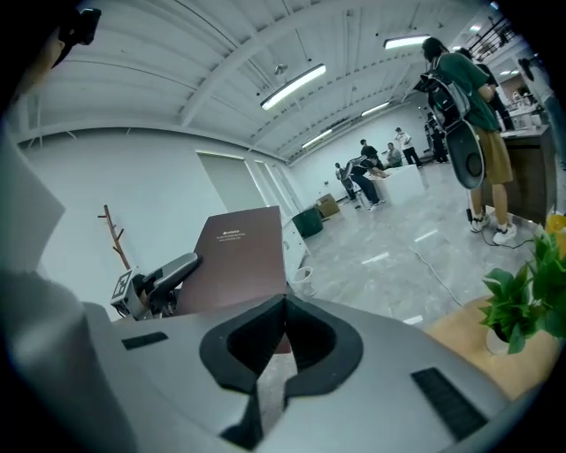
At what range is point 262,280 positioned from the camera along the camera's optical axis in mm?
170

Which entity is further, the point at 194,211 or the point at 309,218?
the point at 309,218

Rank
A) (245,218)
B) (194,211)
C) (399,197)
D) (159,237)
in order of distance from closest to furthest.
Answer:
(245,218) < (159,237) < (194,211) < (399,197)

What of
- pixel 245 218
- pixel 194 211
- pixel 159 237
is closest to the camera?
pixel 245 218

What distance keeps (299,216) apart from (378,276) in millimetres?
2315

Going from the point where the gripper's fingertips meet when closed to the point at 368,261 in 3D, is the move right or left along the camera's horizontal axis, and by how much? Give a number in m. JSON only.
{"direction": "right", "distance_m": 0.950}

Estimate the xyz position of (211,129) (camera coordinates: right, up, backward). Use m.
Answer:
(-1.313, 1.775, -1.954)

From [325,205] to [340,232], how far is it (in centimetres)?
189.3

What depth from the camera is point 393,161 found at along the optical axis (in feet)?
10.695

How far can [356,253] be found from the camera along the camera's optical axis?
5.294ft

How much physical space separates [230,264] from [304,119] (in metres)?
4.290

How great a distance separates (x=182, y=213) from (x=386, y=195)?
3.405 meters

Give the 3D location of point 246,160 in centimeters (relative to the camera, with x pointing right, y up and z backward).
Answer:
(-91.1, 161.0, -298.8)

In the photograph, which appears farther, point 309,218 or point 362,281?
point 309,218

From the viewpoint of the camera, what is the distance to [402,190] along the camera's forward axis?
1.973 m

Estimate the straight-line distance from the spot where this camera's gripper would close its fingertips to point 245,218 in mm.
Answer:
184

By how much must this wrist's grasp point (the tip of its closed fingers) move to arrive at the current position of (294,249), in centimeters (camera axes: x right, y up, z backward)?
(15.4, -27.0, -185.1)

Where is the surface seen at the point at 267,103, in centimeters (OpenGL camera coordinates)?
(-25.3, 189.0, -162.5)

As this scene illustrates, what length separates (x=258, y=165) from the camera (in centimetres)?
351.8

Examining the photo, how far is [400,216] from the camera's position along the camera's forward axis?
1.708 m

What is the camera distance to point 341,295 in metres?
1.132

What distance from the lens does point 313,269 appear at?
186.9 cm

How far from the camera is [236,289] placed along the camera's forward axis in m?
0.161

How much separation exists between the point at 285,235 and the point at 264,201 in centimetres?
151.3

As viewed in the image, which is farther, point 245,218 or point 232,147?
point 232,147

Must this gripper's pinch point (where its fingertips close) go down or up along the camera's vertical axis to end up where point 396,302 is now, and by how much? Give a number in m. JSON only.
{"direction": "down", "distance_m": 0.491}

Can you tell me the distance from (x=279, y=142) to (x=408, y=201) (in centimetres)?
379.4
